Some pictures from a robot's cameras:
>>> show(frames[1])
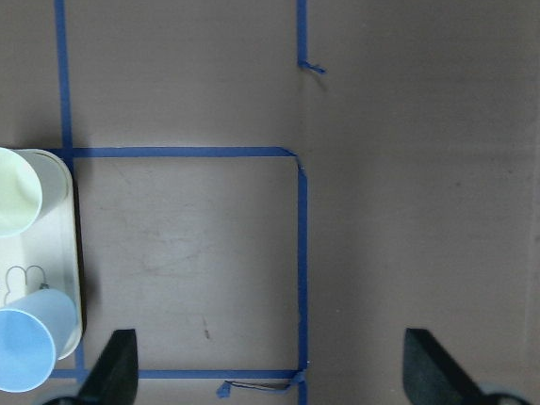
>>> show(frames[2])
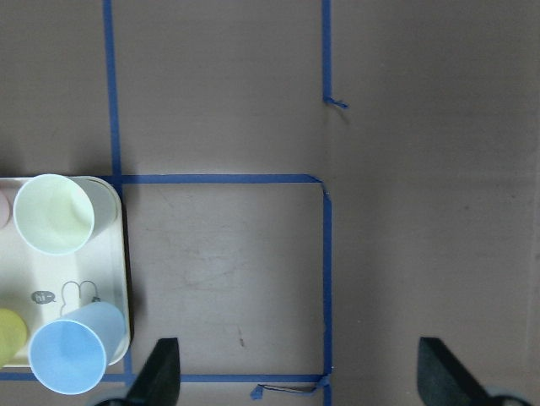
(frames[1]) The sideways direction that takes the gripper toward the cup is left.
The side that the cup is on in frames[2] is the left.
